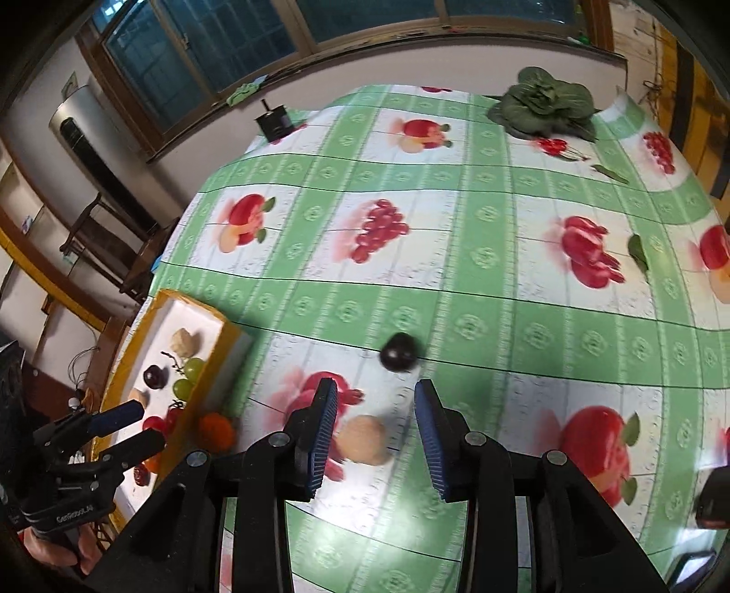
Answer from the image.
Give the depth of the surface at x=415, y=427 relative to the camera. Around 17.8 cm.
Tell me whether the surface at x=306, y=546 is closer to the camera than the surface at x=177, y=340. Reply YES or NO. YES
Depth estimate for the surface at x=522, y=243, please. Roughly 22.2 cm from the viewpoint.
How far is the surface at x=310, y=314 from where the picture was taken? Depth: 25.1 cm.
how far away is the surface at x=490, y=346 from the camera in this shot 18.9 cm or so.
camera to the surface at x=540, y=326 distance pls Estimated at 18.4 cm.
